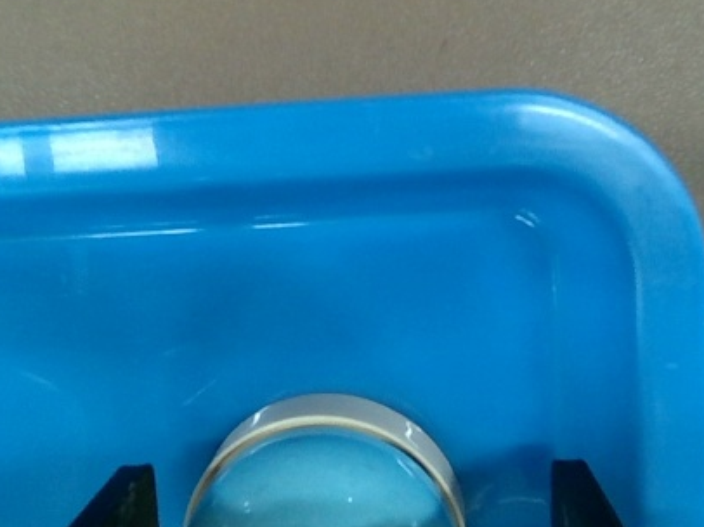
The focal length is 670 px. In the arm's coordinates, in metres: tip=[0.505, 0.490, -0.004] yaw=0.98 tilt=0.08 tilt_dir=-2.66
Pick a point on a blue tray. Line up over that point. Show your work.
Blue tray: pixel (359, 125)
Where the gripper would land: (353, 474)
Gap right in the picture ≈ 0.007 m
Gap up in the picture ≈ 0.082 m
Picture right, in the arm's axes = (cos(yaw), sin(yaw)) = (cos(0.98), sin(0.98)) = (0.557, 0.830)
Picture up, in the arm's axes = (-sin(yaw), cos(yaw)) = (-0.830, 0.557)
Move = gap right × picture right + gap up × picture up = 0.007 × (0.557, 0.830) + 0.082 × (-0.830, 0.557) = (-0.064, 0.051) m
New position = tip + move = (0.505, 0.490) + (-0.064, 0.051) = (0.441, 0.541) m
Distance to move = √((-0.064)² + 0.051²) = 0.082 m
Already lined up (within 0.02 m)? 0.082 ≥ 0.02, so no
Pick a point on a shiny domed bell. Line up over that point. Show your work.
Shiny domed bell: pixel (332, 496)
Where the gripper would land: (353, 474)
Gap right in the picture ≈ 0.000 m
Gap up in the picture ≈ 0.011 m (measured in the arm's xy plane; from this camera angle, the point appears below the landing spot)
Picture right, in the arm's axes = (cos(yaw), sin(yaw)) = (cos(0.98), sin(0.98)) = (0.557, 0.830)
Picture up, in the arm's axes = (-sin(yaw), cos(yaw)) = (-0.830, 0.557)
Move = gap right × picture right + gap up × picture up = 0.000 × (0.557, 0.830) + 0.011 × (-0.830, 0.557) = (-0.009, 0.006) m
New position = tip + move = (0.505, 0.490) + (-0.009, 0.006) = (0.496, 0.496) m
Distance to move = √((-0.009)² + 0.006²) = 0.011 m
Already lined up (within 0.02 m)? 0.011 < 0.02, so yes
